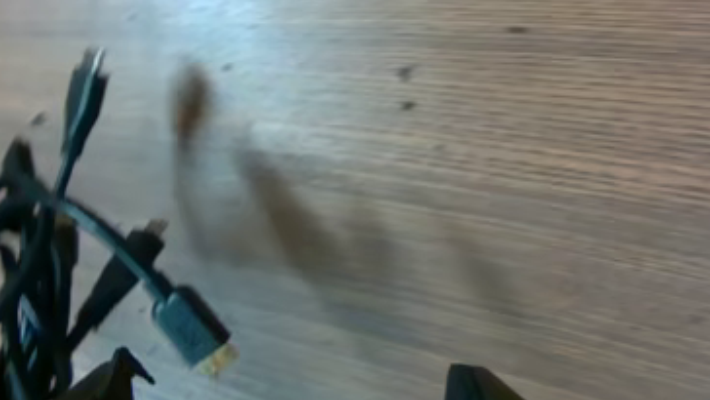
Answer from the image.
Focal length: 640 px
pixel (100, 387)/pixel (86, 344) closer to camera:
pixel (100, 387)
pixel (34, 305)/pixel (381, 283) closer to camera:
pixel (34, 305)
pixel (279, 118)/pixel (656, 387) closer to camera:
pixel (656, 387)
